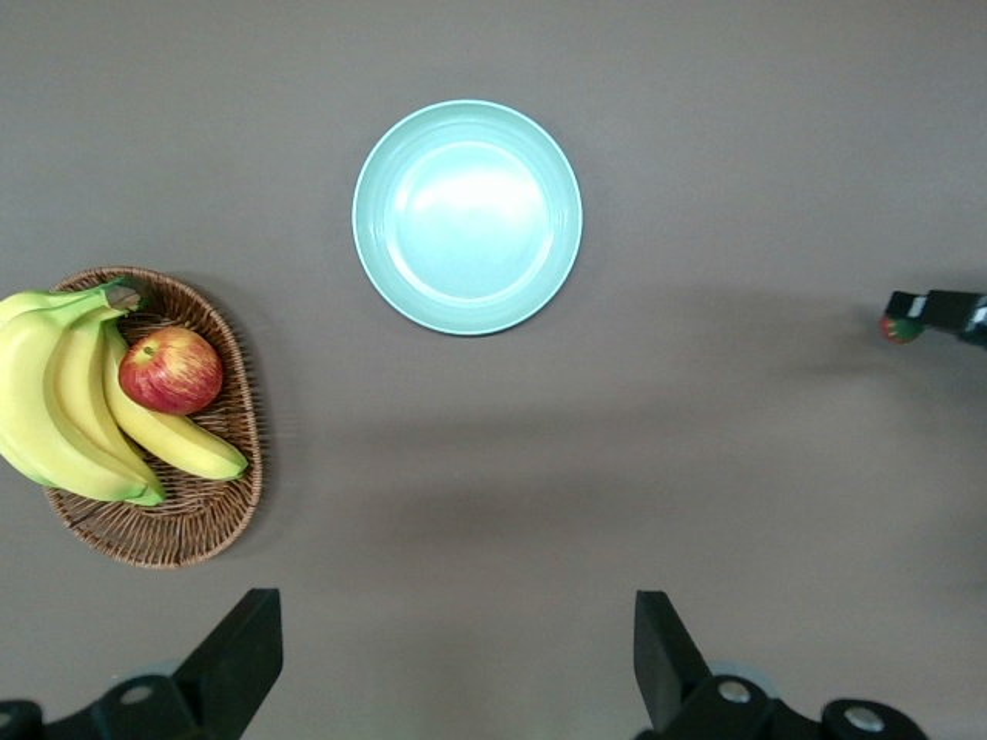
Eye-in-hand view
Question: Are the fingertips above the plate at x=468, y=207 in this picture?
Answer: No.

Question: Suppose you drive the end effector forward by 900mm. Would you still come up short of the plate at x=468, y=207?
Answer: No

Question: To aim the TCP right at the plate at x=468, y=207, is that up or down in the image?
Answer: Up, in its own frame.

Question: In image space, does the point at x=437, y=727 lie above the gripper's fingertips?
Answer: No.

